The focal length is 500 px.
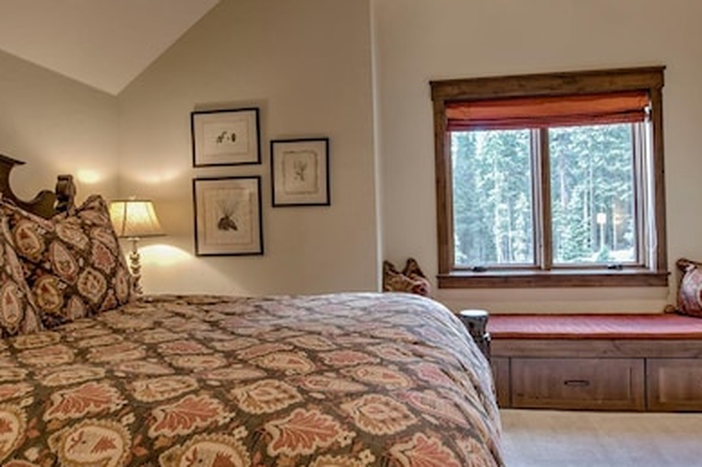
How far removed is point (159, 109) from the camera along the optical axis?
10.9 ft

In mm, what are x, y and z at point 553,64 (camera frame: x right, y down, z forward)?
(1483, -1244, 3618)

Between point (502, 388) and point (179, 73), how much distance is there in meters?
2.90

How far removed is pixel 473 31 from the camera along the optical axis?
3711 millimetres

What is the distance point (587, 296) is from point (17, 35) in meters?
3.86

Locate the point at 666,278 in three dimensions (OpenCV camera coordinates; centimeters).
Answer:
(226, 32, 353)

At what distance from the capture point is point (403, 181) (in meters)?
3.82

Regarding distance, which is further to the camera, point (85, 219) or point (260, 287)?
point (260, 287)

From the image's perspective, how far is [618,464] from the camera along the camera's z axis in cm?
232

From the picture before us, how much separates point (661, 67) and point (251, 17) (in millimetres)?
2869

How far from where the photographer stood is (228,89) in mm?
3265

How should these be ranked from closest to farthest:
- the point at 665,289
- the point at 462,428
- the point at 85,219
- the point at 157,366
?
the point at 462,428 → the point at 157,366 → the point at 85,219 → the point at 665,289

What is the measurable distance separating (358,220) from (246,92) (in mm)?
1102

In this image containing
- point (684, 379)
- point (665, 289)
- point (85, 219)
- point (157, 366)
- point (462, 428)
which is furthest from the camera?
point (665, 289)

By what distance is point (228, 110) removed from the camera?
3.25 metres

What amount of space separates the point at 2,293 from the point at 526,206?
3.31 meters

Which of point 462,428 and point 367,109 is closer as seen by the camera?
point 462,428

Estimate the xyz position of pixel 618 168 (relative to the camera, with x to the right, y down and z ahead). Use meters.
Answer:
(1.99, -0.49, 3.68)

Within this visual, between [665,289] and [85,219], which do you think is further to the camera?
[665,289]

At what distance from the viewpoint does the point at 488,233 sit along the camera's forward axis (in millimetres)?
3827

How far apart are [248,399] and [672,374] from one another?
116 inches

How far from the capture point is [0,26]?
2443mm

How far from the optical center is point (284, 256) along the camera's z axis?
10.6 feet
